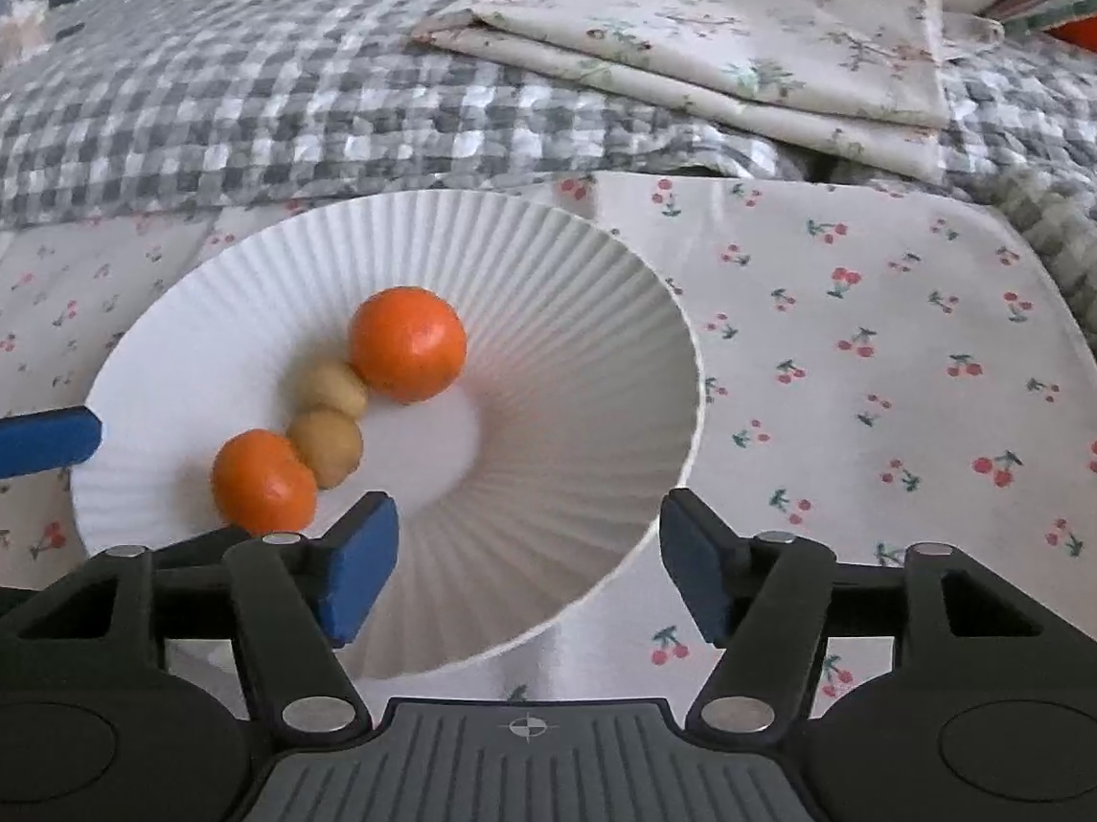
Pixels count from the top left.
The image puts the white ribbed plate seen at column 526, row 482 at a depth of 22.5 centimeters.
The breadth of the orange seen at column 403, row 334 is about 4.0 centimeters.
